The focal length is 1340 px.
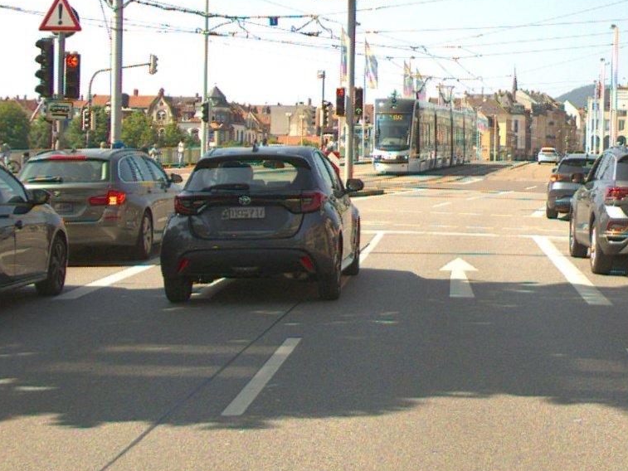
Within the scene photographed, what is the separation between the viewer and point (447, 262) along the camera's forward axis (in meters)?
17.6

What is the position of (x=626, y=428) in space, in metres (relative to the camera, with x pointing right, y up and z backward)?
(1.73, -1.02, -7.35)

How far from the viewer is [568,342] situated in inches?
412

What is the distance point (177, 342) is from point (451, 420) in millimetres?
3688

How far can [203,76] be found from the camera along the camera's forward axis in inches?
2860

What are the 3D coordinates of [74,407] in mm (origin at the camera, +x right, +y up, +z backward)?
(-1422, -973, -8316)

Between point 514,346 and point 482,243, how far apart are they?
10.8 m

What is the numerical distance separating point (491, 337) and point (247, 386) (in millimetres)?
2777

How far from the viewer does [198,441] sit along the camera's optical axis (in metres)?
7.12

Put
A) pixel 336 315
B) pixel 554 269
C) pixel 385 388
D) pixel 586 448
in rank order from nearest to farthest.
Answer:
pixel 586 448
pixel 385 388
pixel 336 315
pixel 554 269

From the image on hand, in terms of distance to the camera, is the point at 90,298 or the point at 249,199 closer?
the point at 249,199

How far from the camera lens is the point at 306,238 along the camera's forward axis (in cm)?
1254

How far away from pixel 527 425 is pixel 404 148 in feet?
191

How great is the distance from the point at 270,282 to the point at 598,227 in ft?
16.8

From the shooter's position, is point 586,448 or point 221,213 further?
point 221,213

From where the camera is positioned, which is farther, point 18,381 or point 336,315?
point 336,315

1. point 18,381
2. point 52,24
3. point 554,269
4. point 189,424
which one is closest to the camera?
point 189,424

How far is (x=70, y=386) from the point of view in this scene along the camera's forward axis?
29.4 ft

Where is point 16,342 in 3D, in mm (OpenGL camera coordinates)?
(-2333, -799, -10990)

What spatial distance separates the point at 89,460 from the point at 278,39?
39377 mm

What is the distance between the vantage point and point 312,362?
31.7ft

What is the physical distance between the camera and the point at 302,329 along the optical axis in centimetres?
1127

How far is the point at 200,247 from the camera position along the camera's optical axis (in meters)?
12.6
